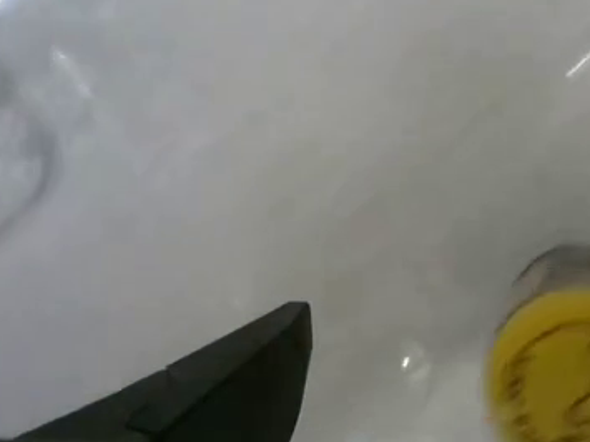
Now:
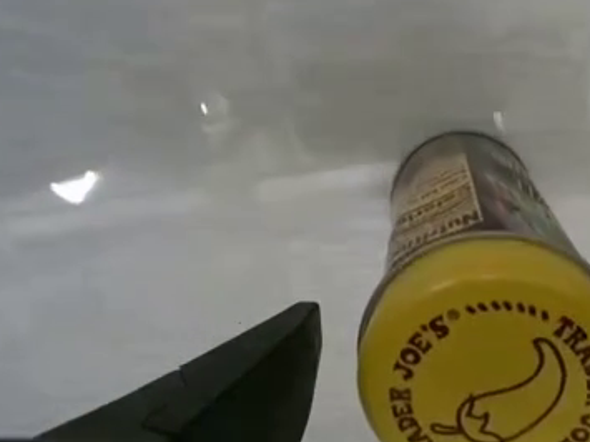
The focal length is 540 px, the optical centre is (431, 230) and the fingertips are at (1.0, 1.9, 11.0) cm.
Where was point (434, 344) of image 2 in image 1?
[528, 370]
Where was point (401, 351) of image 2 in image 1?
[509, 384]
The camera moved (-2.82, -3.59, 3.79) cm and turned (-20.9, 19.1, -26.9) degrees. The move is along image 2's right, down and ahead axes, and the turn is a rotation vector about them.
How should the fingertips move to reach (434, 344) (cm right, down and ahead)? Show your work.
In image 1: (528, 370)
Lens distortion: small
Without the rotation = (528, 370) rotated by (20.9, -19.1, 26.9) degrees = (324, 161)
Disparity in y = 161 - 344 = -183 px
Pixels from centre = 161 - 230 = -69 px
Depth = (focal length × move down - pixels from centre × move ahead) / disparity = (540 × (-3.59) - (-69) × 3.79) / (-183) = (-1938.6 - (-261.51)) / (-183) = -1677.09 / (-183) = 9.2 cm
Right of the camera = (x - centre x) × depth / focal length = (434 - 431) × 9.2 / 540 = 0.1 cm
Down from the camera = (y - centre y) × depth / focal length = (344 - 230) × 9.2 / 540 = 1.9 cm
From the fingertips = (right, down, depth) - fingertips = (0.1, 1.9, 9.2) - (1.0, 1.9, 11.0) = (-0.9, 0.0, -1.8) cm
Between the fingers? yes
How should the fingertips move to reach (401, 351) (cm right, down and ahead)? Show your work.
In image 1: (509, 384)
Lens distortion: small
Without the rotation = (509, 384) rotated by (20.9, -19.1, 26.9) degrees = (301, 165)
Disparity in y = 165 - 351 = -186 px
Pixels from centre = 165 - 230 = -65 px
Depth = (focal length × move down - pixels from centre × move ahead) / disparity = (540 × (-3.59) - (-65) × 3.79) / (-186) = (-1938.6 - (-246.35)) / (-186) = -1692.25 / (-186) = 9.1 cm
Right of the camera = (x - centre x) × depth / focal length = (401 - 431) × 9.1 / 540 = -0.5 cm
Down from the camera = (y - centre y) × depth / focal length = (351 - 230) × 9.1 / 540 = 2.0 cm
From the fingertips = (right, down, depth) - fingertips = (-0.5, 2.0, 9.1) - (1.0, 1.9, 11.0) = (-1.5, 0.1, -1.9) cm
Between the fingers? yes
